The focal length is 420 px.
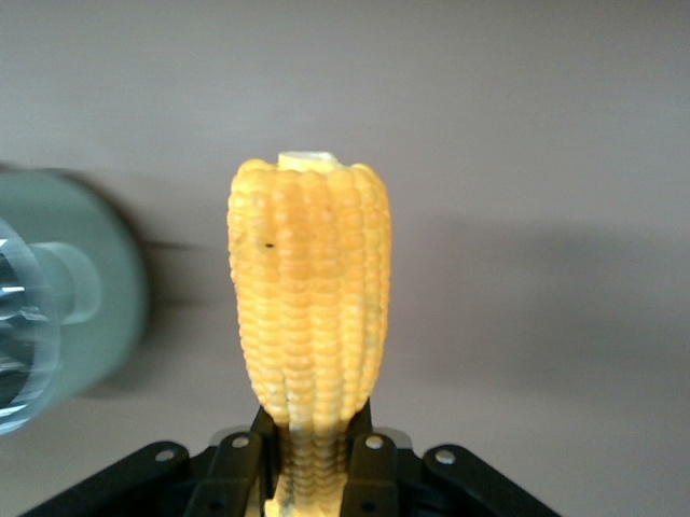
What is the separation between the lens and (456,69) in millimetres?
366

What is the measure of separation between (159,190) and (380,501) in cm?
42.8

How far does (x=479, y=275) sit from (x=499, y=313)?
0.044m

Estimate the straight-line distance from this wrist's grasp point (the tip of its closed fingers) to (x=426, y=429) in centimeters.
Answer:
32.3

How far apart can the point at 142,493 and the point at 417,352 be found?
1.164 ft

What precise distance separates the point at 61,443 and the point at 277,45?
1.846 feet

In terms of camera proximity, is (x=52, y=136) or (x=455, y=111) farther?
(x=52, y=136)

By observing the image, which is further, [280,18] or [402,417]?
[402,417]

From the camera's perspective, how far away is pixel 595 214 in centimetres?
37.0

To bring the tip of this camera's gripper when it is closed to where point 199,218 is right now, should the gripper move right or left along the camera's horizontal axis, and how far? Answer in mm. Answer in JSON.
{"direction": "left", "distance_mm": 145}

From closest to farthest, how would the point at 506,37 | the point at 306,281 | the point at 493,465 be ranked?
the point at 306,281
the point at 506,37
the point at 493,465

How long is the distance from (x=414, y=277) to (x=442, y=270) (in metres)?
0.028

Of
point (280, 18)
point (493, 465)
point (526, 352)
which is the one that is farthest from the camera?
point (493, 465)

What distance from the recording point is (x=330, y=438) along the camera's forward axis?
12.4cm

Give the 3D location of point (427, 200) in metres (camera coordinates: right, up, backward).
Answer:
(0.075, 0.056, -0.394)

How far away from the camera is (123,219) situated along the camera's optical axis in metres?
0.455

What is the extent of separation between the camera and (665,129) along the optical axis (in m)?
0.347

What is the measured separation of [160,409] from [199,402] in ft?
0.185

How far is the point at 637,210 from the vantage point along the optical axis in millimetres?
364

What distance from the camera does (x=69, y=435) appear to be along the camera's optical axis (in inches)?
21.22

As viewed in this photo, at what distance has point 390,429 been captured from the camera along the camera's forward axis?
436mm

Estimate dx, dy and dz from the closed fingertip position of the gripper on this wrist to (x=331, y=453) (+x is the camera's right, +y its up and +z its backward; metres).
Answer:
(0.006, 0.001, 0.038)

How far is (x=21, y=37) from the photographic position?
43.1cm

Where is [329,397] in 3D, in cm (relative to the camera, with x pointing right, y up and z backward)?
(-0.5, -3.9, -11.9)

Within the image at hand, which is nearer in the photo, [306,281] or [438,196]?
[306,281]

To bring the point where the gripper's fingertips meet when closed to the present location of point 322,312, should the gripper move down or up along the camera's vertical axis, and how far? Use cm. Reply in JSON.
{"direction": "up", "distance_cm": 4.6}

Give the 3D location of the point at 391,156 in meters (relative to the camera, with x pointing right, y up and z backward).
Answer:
(0.041, 0.097, -0.391)
